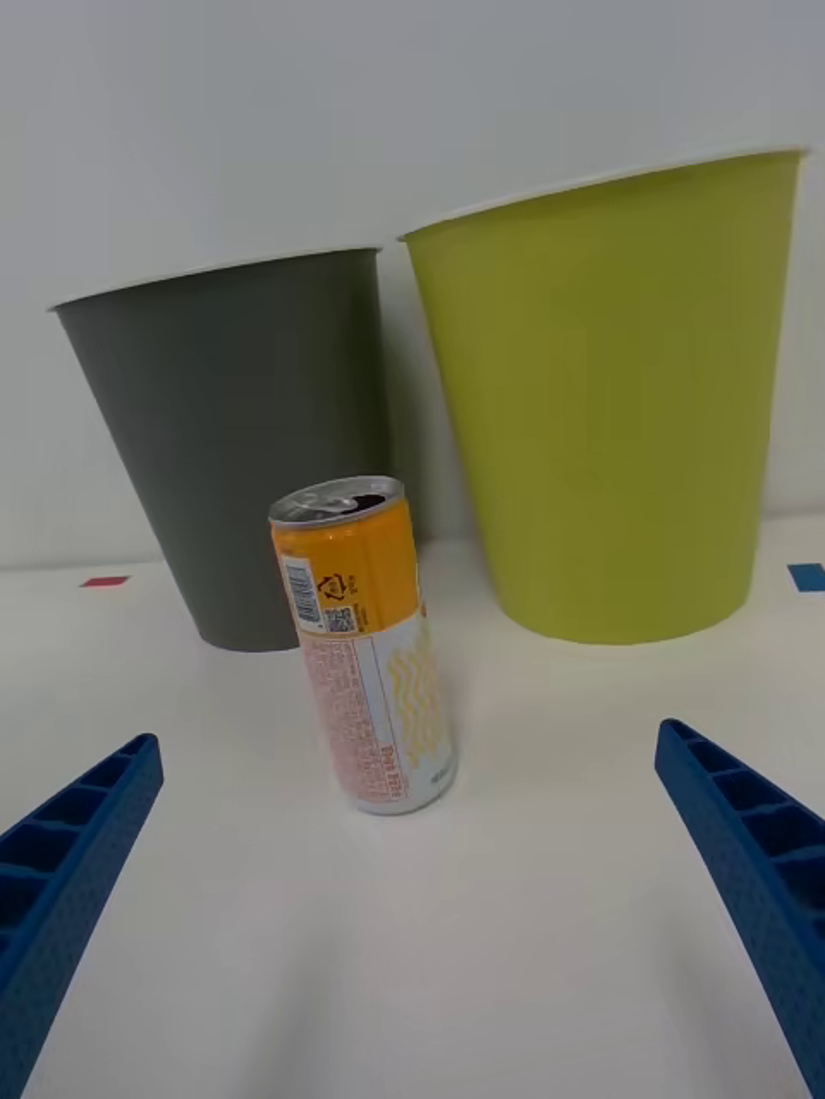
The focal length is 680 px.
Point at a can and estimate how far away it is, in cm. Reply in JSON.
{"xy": [348, 567], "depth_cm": 23.6}
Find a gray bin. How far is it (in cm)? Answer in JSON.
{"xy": [210, 402], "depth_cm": 35.8}
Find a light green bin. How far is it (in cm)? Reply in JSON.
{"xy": [609, 399], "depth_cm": 31.0}
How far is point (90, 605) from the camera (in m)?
0.569
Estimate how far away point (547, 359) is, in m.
0.309
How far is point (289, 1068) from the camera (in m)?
0.193
